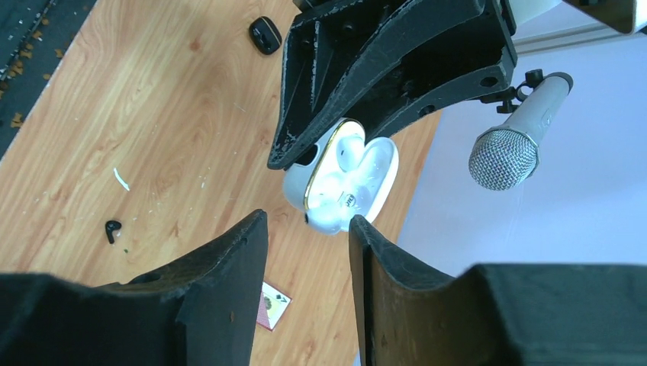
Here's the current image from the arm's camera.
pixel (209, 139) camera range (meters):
0.487
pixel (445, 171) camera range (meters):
0.786
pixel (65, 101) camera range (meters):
0.377
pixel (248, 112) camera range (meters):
0.521
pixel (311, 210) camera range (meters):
0.156
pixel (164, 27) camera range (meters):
0.433
